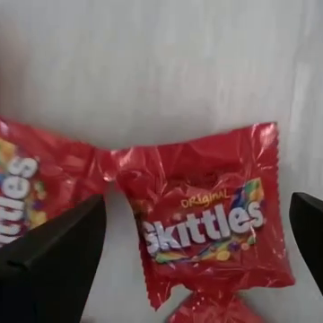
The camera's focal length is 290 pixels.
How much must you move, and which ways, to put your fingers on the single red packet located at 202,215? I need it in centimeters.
0.1 centimetres right, 0.5 centimetres down and 0.5 centimetres forward, relative to the hand.
